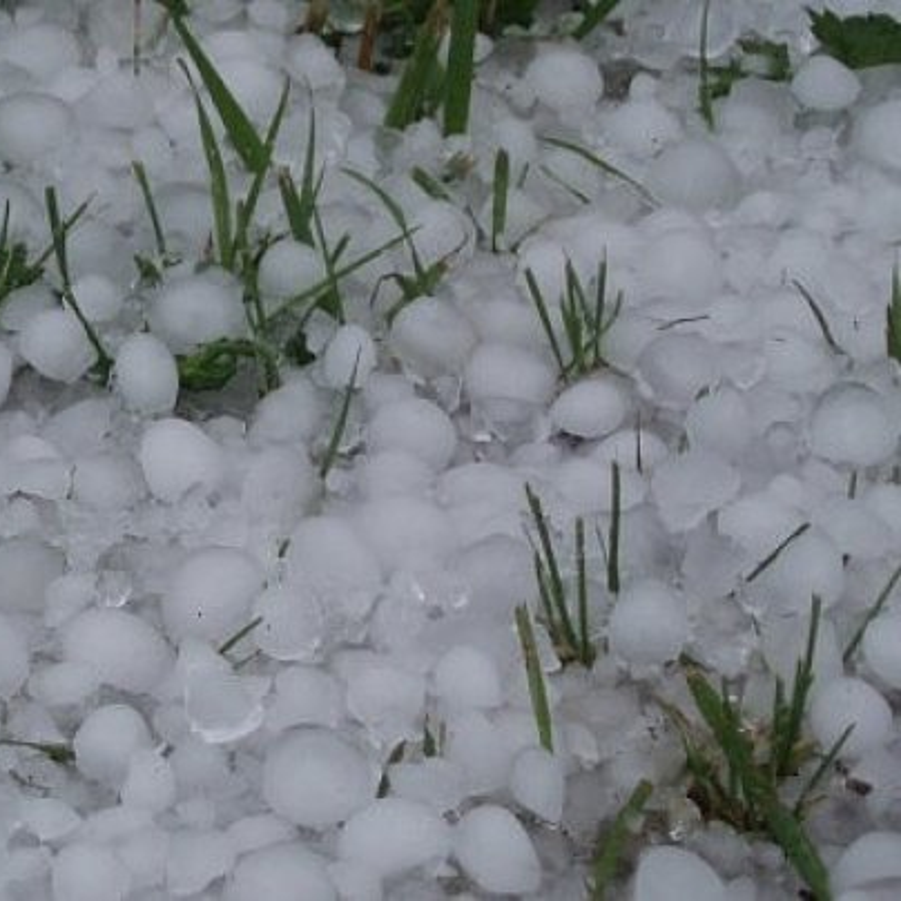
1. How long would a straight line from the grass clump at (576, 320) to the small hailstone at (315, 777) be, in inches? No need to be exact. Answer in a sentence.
I'd say 5 inches.
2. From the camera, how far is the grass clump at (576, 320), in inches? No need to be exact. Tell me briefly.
Around 26 inches.
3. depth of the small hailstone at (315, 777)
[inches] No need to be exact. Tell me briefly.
Somewhere near 23 inches.
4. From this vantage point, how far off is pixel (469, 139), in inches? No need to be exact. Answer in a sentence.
It's roughly 28 inches from the lens.
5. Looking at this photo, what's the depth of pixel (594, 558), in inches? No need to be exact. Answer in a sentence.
It's 25 inches away.
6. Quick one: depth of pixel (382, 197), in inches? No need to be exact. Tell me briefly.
Maybe 27 inches.
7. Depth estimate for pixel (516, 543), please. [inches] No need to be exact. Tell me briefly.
About 25 inches from the camera.
